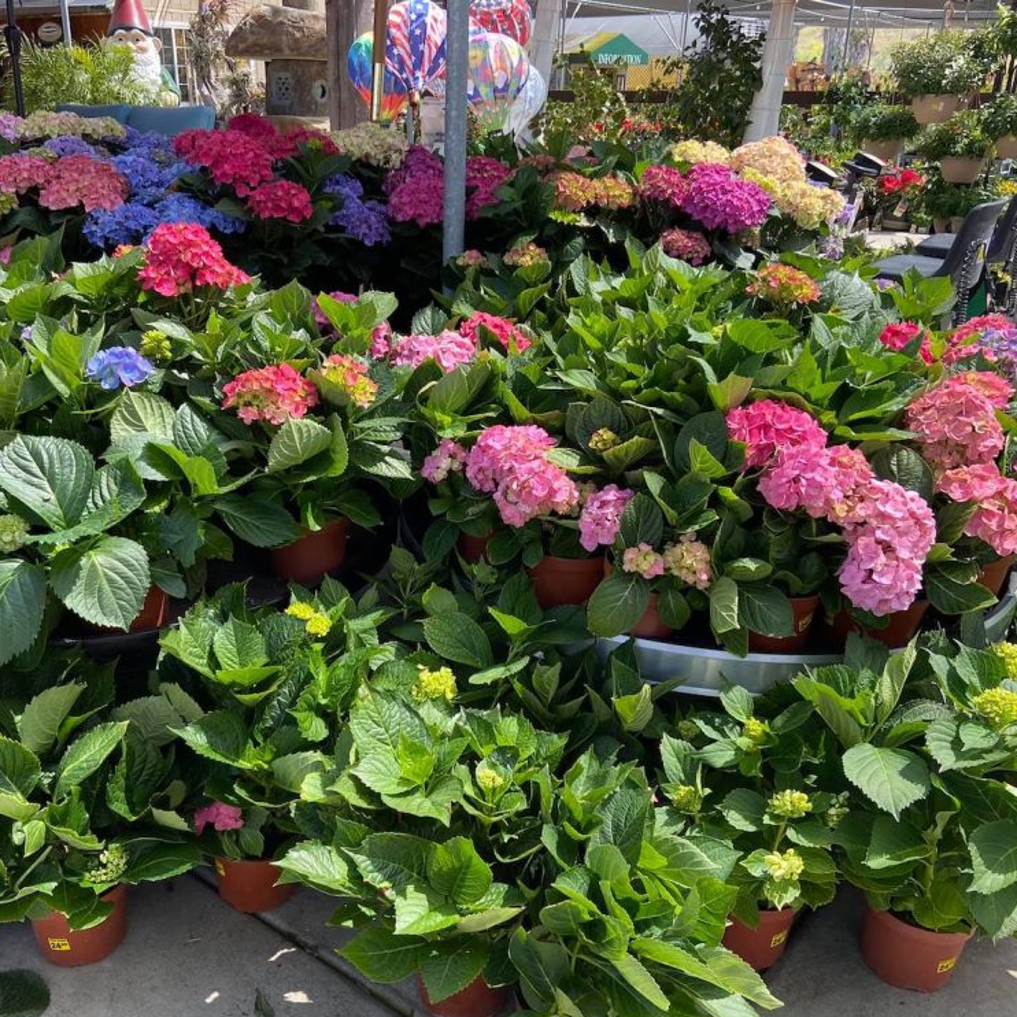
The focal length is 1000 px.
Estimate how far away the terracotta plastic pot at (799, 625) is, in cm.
198.6
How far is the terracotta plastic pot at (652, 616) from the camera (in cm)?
201.4
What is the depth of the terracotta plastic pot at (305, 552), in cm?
227.1
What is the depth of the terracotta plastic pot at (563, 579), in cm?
207.4
